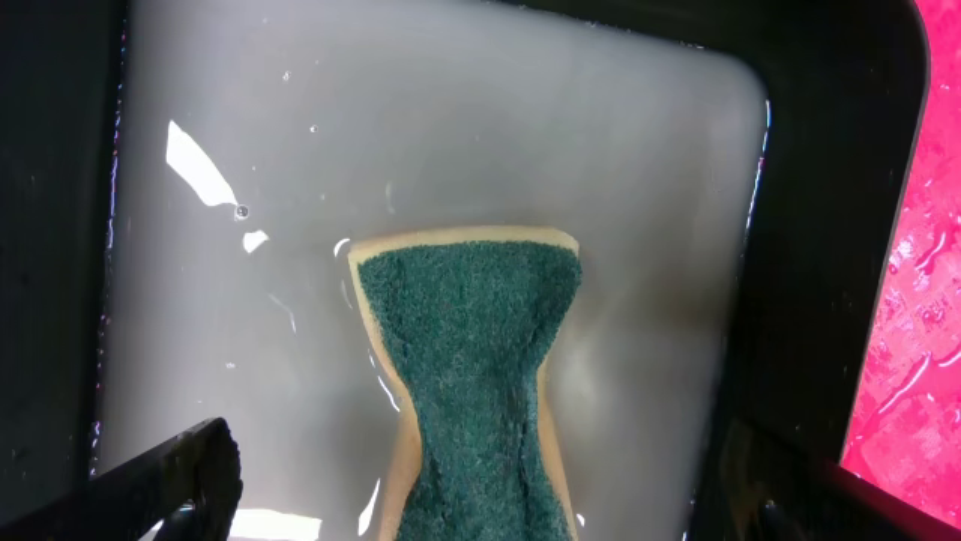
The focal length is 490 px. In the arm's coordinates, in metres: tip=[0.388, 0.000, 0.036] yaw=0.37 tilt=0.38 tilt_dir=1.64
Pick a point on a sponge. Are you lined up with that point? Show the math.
Sponge: pixel (473, 361)
Where the gripper would land: (467, 409)
Offset right in the image ≈ 0.001 m
Offset up in the image ≈ 0.011 m
Image right, in the arm's axes = (cos(yaw), sin(yaw)) = (cos(0.37), sin(0.37)) = (0.932, 0.362)
Image up, in the arm's axes = (-sin(yaw), cos(yaw)) = (-0.362, 0.932)
Move = offset right × image right + offset up × image up = 0.001 × (0.932, 0.362) + 0.011 × (-0.362, 0.932) = (-0.003, 0.011) m
Goal = tip + move = (0.388, 0.000) + (-0.003, 0.011) = (0.385, 0.011) m
Length of the move = √((-0.003)² + 0.011²) = 0.011 m
Lined up (within 0.02 m)? 0.011 < 0.02, so yes
